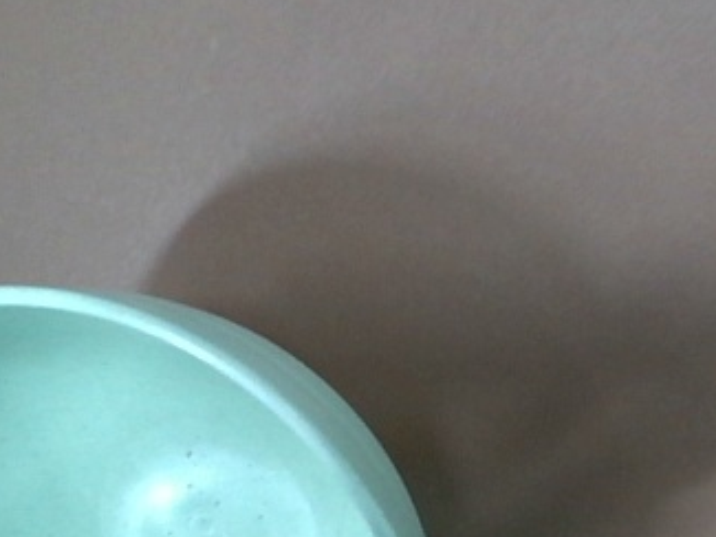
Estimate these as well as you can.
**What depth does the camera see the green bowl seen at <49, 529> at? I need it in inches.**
Around 7.4 in

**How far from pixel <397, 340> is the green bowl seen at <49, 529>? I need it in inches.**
Around 3.3 in

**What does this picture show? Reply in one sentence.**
It shows part of a pale green bowl on a plain brownish surface, with a soft shadow beside it.

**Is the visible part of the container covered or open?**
Open

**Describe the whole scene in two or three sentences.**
A pale mint-green bowl with a smooth rim is partly visible in the lower left corner. The rest of the view is a plain brownish surface, with a broad, soft shadow falling across it. A bright reflection and a few small dark specks can be seen inside the bowl.

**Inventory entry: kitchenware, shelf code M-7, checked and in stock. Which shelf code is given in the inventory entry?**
M-7

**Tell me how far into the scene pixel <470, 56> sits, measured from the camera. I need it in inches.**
Around 7.1 in

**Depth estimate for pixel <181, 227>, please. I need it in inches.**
Around 8.2 in

